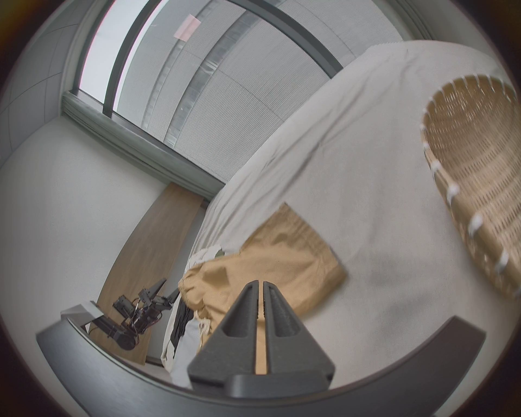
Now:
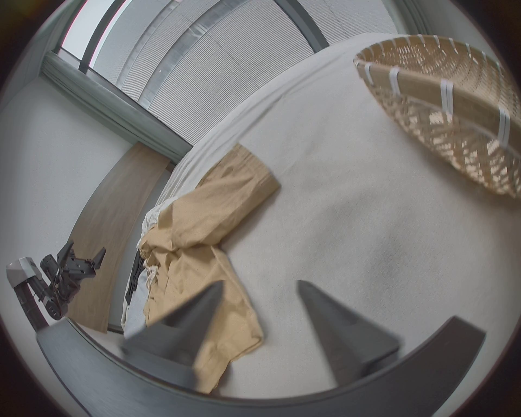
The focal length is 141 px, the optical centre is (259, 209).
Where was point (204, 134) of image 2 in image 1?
[233, 171]
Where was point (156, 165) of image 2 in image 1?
[190, 204]
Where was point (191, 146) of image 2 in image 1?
[223, 183]
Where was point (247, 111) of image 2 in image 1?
[281, 155]
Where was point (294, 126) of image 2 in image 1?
[348, 195]
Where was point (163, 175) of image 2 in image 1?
[198, 213]
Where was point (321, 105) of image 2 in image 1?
[371, 167]
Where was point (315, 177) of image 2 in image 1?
[381, 270]
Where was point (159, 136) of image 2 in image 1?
[192, 176]
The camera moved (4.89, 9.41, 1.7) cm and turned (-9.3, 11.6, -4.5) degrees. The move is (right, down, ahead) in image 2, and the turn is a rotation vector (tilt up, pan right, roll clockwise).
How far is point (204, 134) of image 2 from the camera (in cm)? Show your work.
In image 1: (233, 171)
Lens distortion: too large to triangulate
Estimated depth ≈ 114.7 cm
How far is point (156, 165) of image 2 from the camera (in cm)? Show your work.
In image 1: (190, 204)
Lens distortion: too large to triangulate
Estimated depth ≈ 108.8 cm
